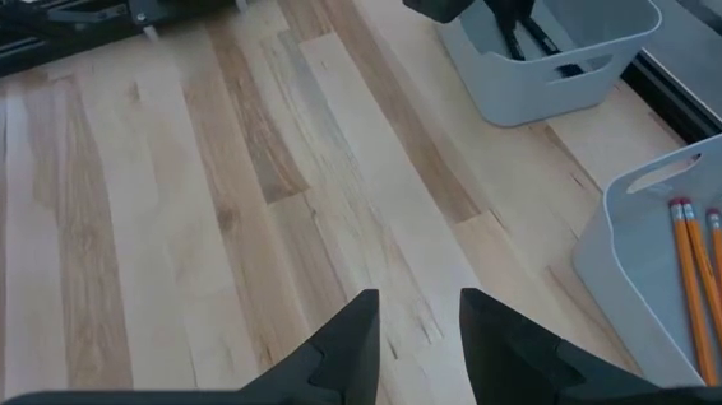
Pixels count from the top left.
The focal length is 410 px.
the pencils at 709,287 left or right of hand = right
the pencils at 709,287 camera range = 29.4 cm
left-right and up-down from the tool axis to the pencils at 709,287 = right by 22.5 cm, down by 8.5 cm
